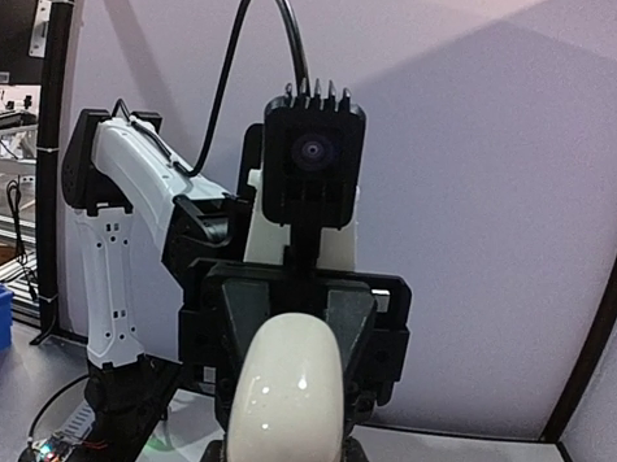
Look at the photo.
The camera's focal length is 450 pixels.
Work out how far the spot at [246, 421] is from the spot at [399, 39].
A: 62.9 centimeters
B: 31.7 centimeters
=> A: 62.9 centimeters
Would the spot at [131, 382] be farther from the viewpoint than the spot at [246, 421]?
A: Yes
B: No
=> A: Yes
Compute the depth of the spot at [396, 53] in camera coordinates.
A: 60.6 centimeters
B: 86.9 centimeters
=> A: 60.6 centimeters
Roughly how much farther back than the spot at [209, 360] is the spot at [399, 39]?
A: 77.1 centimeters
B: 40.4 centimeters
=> B: 40.4 centimeters
